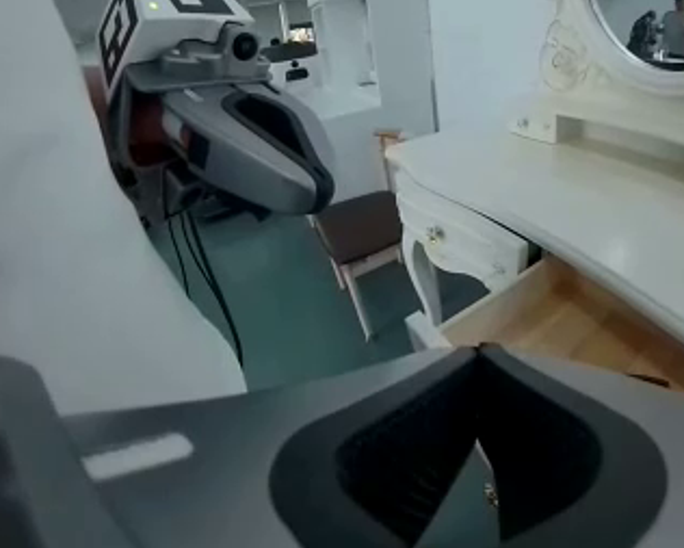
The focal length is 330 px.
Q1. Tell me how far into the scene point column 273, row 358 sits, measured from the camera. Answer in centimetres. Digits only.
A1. 148.3

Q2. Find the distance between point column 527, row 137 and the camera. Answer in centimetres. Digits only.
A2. 66.2

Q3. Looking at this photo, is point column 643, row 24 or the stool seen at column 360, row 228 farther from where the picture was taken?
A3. stool seen at column 360, row 228

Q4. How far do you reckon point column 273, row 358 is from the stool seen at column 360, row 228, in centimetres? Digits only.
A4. 67.7

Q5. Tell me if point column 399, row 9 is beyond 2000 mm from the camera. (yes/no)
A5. no

